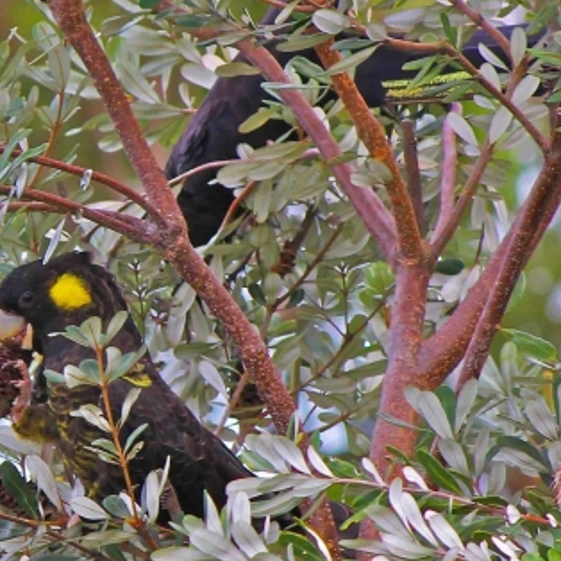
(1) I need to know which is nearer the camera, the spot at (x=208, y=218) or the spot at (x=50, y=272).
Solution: spot at (x=50, y=272)
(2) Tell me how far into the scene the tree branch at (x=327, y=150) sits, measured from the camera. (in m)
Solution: 1.93
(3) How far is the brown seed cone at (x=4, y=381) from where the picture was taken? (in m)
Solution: 1.97
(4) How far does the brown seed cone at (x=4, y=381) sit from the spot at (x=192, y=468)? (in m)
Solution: 0.22
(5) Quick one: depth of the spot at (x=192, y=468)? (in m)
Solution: 2.00
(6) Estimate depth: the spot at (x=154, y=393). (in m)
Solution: 2.03
